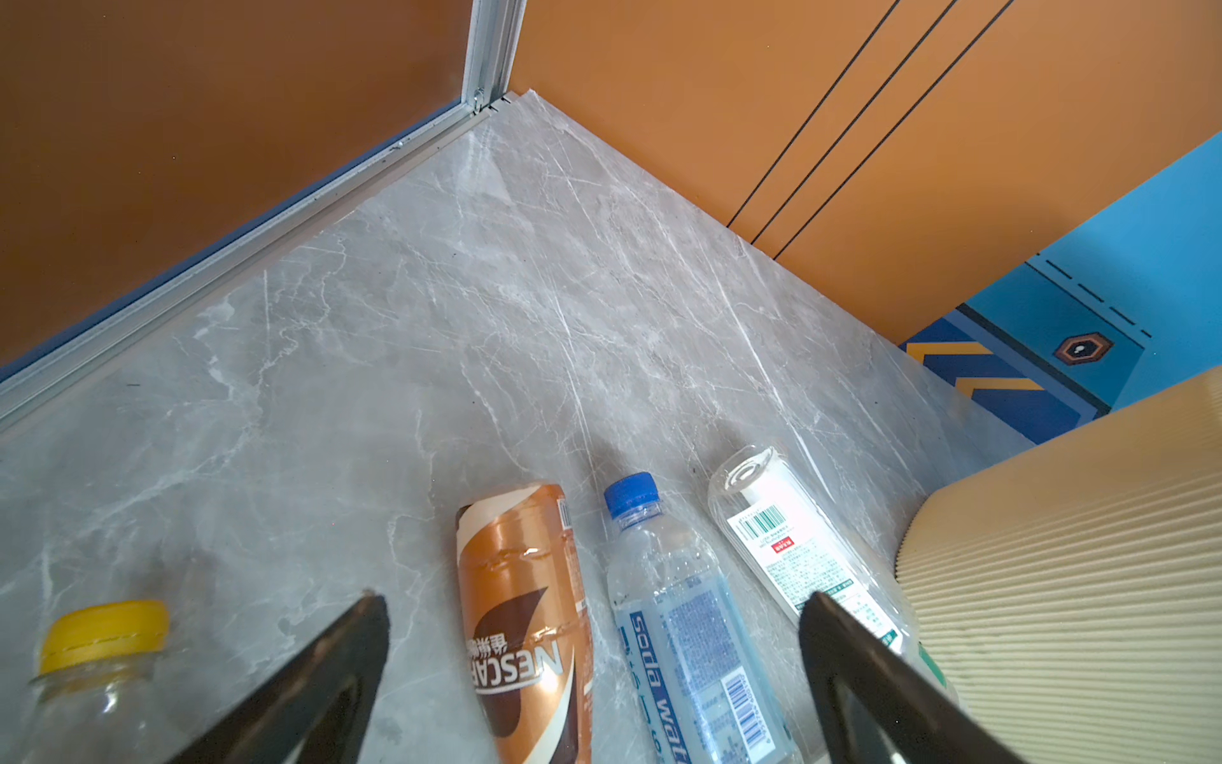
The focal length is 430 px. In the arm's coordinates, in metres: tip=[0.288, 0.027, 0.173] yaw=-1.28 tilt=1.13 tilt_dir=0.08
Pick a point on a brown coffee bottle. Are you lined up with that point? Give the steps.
Brown coffee bottle: pixel (522, 596)
Spot straight below the gripper: (481, 662)
Error right in the picture ~ 0.012 m
Error up in the picture ~ 0.023 m
Picture right, in the arm's axes = (cos(yaw), sin(yaw)) = (cos(-1.28), sin(-1.28)) = (0.287, -0.958)
Picture up, in the arm's axes = (-sin(yaw), cos(yaw)) = (0.958, 0.287)
Move = error right * picture right + error up * picture up = 0.012 * (0.287, -0.958) + 0.023 * (0.958, 0.287) = (0.025, -0.005) m
New position = tip + move = (0.288, 0.027) + (0.025, -0.005) = (0.313, 0.022) m
Distance to move = sqrt(0.025**2 + (-0.005)**2) = 0.025 m
Lined up (within 0.02 m)? 0.025 >= 0.02, so no
